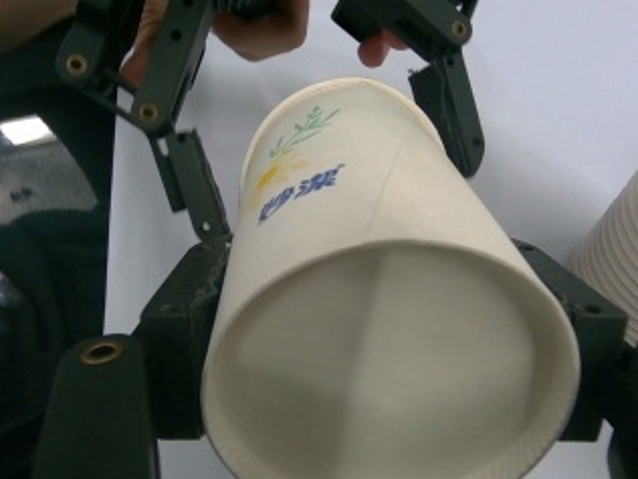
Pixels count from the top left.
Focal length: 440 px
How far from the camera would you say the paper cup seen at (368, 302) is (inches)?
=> ~2.5 inches
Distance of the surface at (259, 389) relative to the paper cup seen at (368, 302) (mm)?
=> ~23 millimeters
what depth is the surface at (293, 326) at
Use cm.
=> ~6.5 centimeters
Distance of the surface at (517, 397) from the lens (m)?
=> ~0.070 meters
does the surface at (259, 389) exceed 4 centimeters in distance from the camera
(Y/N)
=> Y
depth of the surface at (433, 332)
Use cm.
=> ~6.6 centimeters
